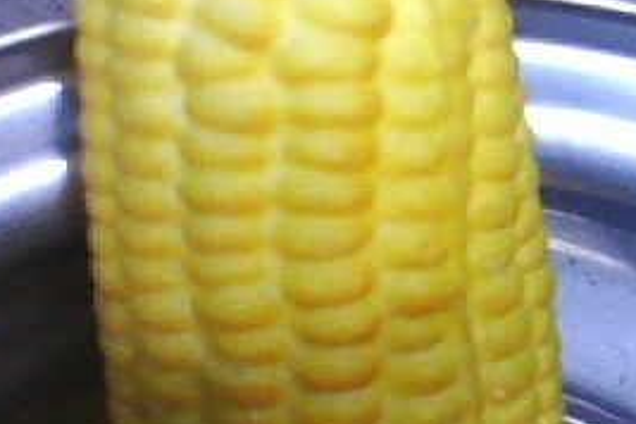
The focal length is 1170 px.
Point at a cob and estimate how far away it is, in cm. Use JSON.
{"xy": [322, 282], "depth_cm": 10.1}
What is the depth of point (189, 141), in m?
0.10
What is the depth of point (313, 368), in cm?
10.2
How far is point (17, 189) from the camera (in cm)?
13.3
